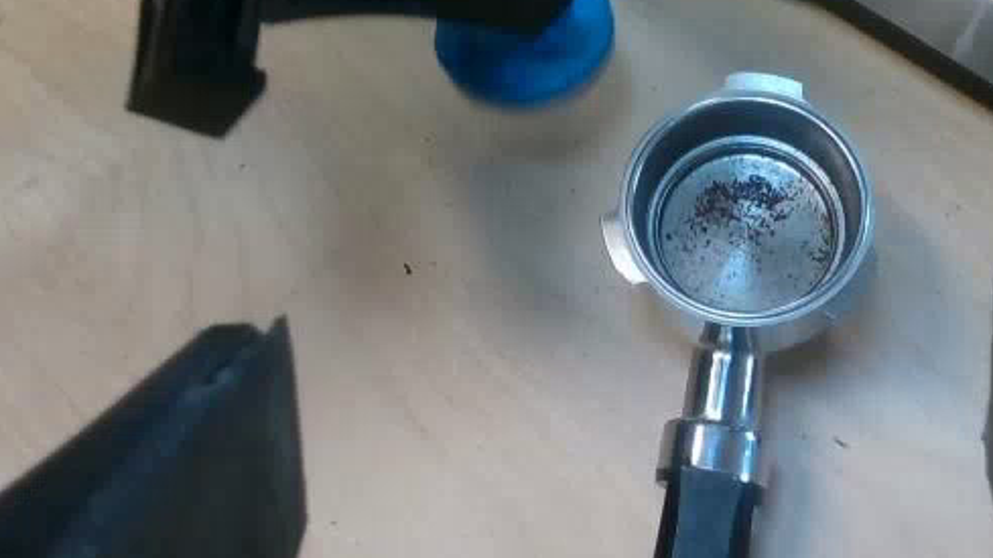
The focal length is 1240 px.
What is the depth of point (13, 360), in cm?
35.2
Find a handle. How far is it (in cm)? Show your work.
Position in the image: (705, 530)
Edge pixels: (663, 516), (749, 532)
Span in pixels = √((749 − 663)² + (532 − 516)²) = 87 px
Actual span ≈ 2.0 cm
Distance = focal length × actual span ÷ span in pixels = 1240 × 2.0 ÷ 87 = 28.5 cm
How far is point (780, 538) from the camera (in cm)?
31.1
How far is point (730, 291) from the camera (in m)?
0.300
